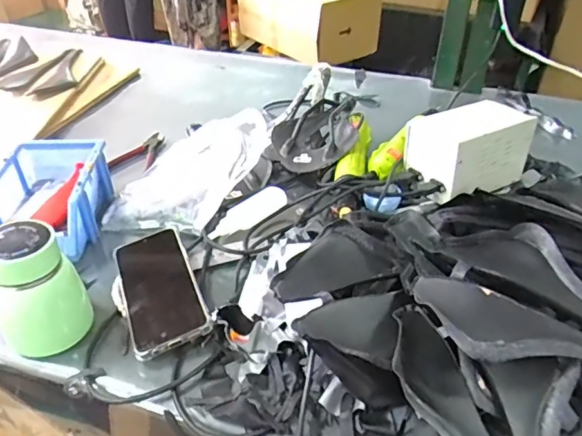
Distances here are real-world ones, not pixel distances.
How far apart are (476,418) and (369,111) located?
64.1cm

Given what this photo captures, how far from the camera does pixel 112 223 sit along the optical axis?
651mm

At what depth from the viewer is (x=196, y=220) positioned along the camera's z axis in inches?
24.92

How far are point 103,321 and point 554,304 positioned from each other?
44.2 cm

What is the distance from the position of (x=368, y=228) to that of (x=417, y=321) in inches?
5.40

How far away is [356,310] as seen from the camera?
1.529ft

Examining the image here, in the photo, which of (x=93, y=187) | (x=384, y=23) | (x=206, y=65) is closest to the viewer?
(x=93, y=187)

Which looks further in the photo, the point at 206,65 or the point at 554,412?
the point at 206,65

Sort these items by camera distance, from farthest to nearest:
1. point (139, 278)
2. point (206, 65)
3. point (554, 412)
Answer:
point (206, 65)
point (139, 278)
point (554, 412)

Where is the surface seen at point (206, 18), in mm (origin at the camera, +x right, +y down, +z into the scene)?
(-397, -941, 2409)

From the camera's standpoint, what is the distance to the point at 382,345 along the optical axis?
442mm

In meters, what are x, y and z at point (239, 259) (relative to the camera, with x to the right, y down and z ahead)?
(-0.060, 0.048, 0.593)

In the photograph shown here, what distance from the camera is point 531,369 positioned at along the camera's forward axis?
0.441m

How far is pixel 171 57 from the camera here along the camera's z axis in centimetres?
112.1

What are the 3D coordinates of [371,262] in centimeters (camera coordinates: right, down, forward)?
(8.2, 4.6, 51.9)

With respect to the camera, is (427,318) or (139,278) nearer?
(427,318)

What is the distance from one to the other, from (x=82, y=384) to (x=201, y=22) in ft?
7.348

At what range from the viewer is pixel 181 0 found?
2388mm

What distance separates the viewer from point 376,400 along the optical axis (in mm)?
453

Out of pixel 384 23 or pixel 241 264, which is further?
pixel 384 23

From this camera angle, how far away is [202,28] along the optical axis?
239.7cm

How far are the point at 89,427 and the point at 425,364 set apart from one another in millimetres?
580

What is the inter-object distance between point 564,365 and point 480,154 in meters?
0.310
